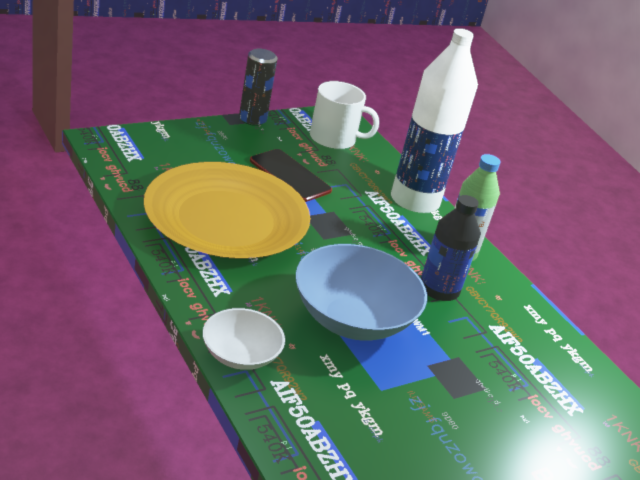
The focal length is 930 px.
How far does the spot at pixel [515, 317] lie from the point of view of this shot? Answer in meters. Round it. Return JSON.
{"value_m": 1.4}

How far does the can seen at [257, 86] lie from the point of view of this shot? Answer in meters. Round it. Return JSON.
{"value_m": 1.7}

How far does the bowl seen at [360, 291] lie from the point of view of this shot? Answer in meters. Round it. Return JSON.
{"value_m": 1.4}

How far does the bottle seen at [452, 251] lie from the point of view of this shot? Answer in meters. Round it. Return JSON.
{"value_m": 1.3}

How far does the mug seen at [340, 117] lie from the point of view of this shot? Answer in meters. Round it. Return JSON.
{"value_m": 1.7}

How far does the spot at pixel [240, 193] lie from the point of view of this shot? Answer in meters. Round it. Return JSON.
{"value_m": 1.5}

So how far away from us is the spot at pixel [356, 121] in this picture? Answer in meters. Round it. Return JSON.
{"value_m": 1.7}

